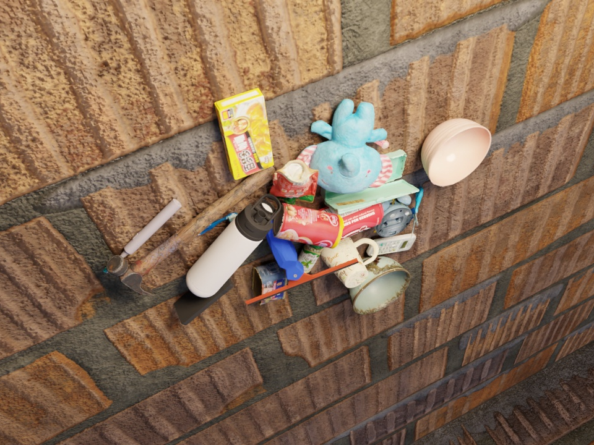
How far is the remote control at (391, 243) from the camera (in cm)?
137.3
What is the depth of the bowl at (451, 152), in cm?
116.0
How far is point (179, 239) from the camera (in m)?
0.990
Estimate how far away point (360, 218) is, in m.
1.134
